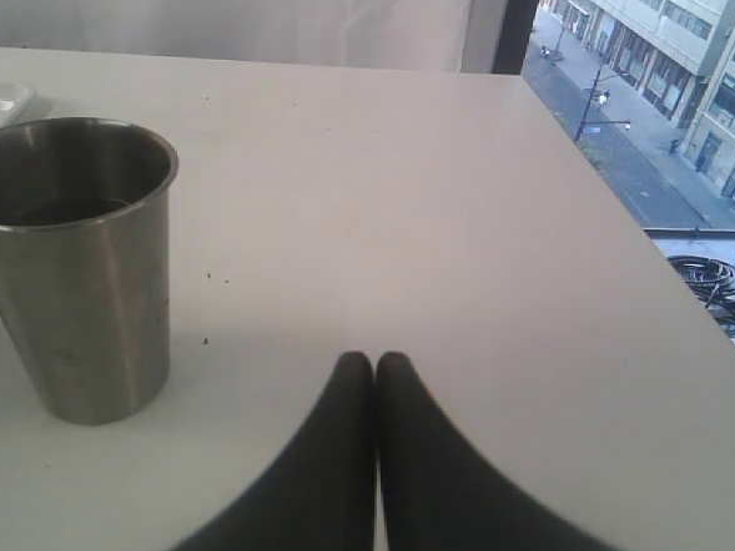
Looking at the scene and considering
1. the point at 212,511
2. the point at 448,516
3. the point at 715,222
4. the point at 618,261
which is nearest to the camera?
the point at 448,516

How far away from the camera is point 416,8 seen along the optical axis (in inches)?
32.47

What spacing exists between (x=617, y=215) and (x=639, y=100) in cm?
192.9

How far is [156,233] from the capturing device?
259 mm

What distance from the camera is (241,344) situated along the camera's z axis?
35.2 cm

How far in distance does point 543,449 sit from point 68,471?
8.86 inches

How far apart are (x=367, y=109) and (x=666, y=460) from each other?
440 millimetres

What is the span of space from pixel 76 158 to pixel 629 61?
2315 mm

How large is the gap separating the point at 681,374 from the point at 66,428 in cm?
33.3

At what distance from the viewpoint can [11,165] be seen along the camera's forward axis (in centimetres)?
27.3

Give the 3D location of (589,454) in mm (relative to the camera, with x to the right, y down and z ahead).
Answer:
(110, 89, 313)

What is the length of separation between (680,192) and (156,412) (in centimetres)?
199.2

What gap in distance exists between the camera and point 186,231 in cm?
43.5

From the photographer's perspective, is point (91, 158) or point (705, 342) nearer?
point (91, 158)

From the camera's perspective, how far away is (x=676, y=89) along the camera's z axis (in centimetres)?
207.8

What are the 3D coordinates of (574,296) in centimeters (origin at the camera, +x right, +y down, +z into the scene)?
(13.8, 1.4, 41.3)

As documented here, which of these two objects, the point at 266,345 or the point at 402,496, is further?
the point at 266,345

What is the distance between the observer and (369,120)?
61.1 cm

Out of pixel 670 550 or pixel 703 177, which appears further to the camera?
pixel 703 177

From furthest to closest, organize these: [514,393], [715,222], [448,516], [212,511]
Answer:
[715,222] > [514,393] > [212,511] > [448,516]

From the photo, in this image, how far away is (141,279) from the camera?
26.3 centimetres

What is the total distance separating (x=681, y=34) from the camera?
2034mm

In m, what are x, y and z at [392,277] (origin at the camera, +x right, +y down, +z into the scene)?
(0.017, 0.001, 0.412)
